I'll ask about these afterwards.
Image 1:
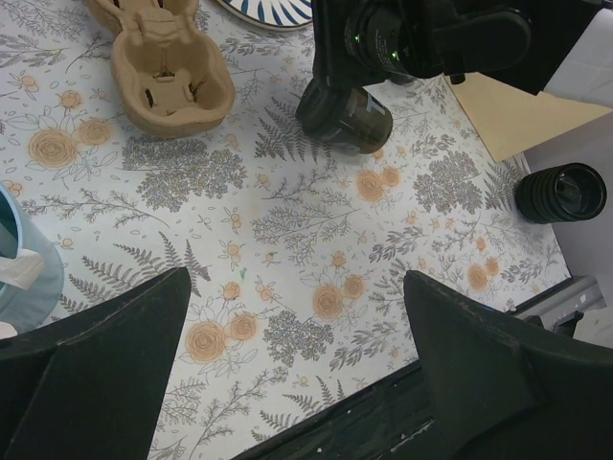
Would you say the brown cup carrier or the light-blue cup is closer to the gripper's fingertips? The light-blue cup
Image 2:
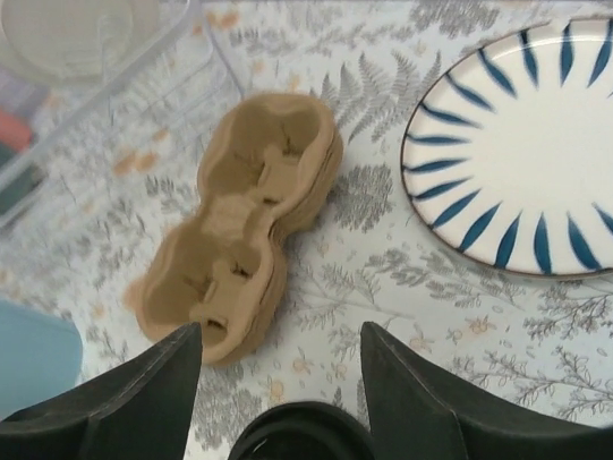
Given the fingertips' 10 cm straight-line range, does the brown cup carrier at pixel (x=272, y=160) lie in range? No
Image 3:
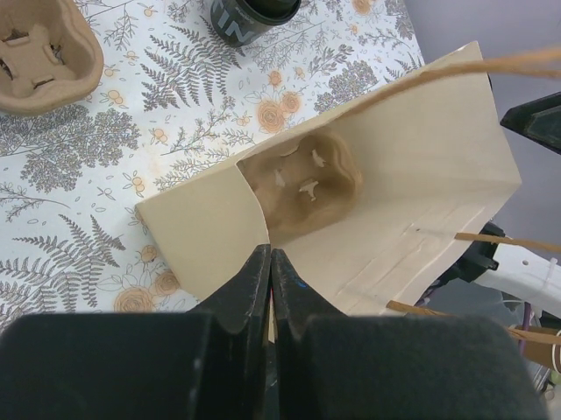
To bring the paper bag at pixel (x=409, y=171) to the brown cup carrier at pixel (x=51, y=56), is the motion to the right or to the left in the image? Left
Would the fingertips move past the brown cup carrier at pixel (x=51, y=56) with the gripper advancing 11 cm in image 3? No
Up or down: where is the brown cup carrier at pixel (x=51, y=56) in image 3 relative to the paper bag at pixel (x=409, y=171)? Up
